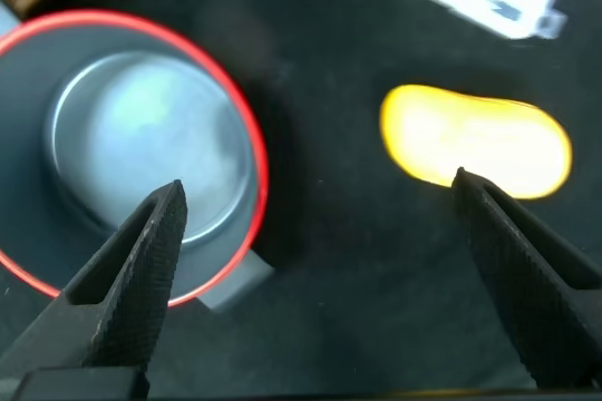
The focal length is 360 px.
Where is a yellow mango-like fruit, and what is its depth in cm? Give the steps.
Location: (448, 129)
Edge pixels: (381, 127), (570, 158)
Size in pixels = sqrt((570 - 381)^2 + (158 - 127)^2) = 192 px
True size: about 11.6 cm
Depth = focal length * true size / size in pixels = 360 * 11.6 / 192 = 21.8 cm
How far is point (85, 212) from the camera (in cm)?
24.0
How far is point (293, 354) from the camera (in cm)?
28.3
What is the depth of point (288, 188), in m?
0.245
